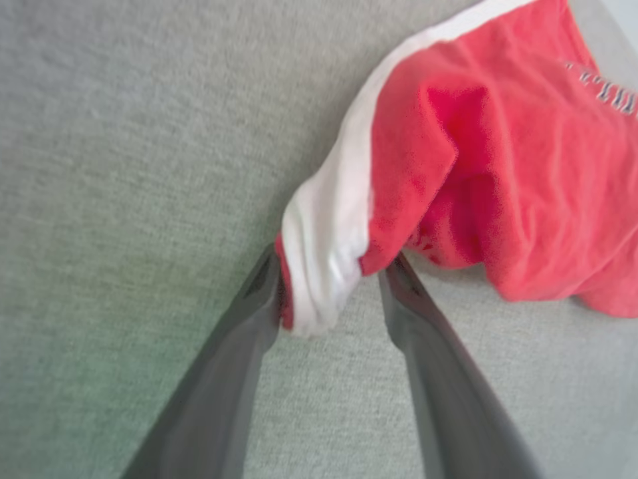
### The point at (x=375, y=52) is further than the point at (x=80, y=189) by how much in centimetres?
4.1

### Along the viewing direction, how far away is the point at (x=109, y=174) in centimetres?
8.7

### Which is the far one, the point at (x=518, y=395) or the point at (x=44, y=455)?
point at (x=518, y=395)

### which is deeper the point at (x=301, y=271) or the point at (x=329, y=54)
point at (x=329, y=54)

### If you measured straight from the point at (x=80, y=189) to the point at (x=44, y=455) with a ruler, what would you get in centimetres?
7.4

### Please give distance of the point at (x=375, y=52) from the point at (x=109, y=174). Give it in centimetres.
10.6

